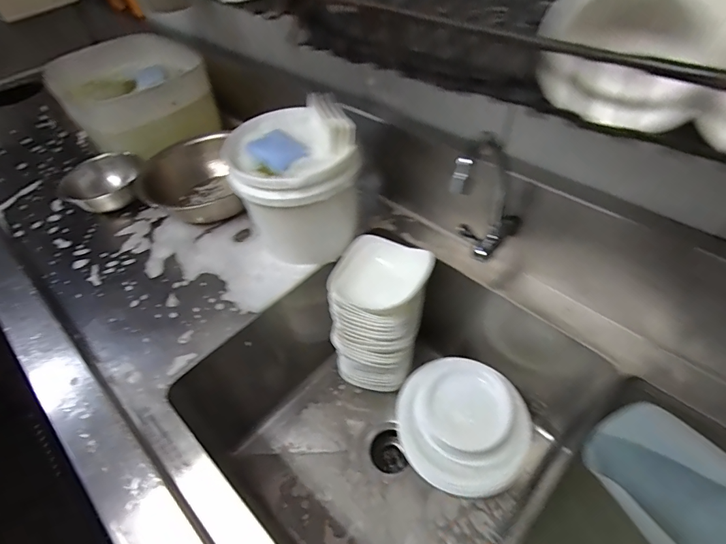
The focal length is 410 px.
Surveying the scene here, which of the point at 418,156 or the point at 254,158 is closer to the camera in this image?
the point at 254,158

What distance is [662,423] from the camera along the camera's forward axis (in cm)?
50.2

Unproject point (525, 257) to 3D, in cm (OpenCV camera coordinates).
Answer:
(27.5, -2.5, 68.9)

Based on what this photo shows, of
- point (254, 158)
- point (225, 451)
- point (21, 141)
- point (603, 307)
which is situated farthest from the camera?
point (21, 141)

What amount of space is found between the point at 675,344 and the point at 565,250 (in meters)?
0.20

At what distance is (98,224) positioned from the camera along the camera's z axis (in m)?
0.84

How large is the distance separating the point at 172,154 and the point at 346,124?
43.1 centimetres

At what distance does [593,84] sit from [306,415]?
0.81m

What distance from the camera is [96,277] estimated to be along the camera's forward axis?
758 millimetres

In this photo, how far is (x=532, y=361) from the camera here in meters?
0.80

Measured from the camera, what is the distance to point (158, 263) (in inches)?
30.53

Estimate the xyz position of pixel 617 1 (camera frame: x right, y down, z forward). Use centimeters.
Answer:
(11.5, -12.3, 18.4)

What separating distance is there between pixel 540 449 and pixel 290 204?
650 mm

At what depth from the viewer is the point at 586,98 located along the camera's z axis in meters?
0.21

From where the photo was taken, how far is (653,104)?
198mm

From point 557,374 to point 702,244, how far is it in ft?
1.12

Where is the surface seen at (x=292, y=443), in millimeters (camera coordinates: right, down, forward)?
(-145, 353, 837)

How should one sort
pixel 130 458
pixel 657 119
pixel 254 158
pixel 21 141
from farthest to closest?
1. pixel 21 141
2. pixel 254 158
3. pixel 130 458
4. pixel 657 119

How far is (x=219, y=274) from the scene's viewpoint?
2.430 ft

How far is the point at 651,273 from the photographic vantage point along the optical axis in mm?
577

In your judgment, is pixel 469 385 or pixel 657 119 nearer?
pixel 657 119

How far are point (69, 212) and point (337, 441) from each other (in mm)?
732

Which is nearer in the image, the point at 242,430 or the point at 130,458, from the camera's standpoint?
the point at 130,458
